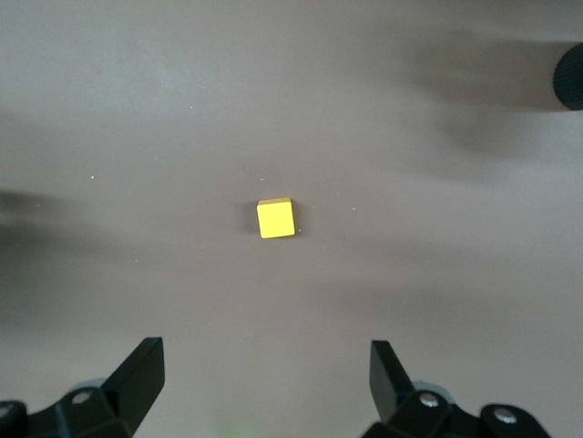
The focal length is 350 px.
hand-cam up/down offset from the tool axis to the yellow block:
up: 31 mm
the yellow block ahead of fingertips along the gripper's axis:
351 mm
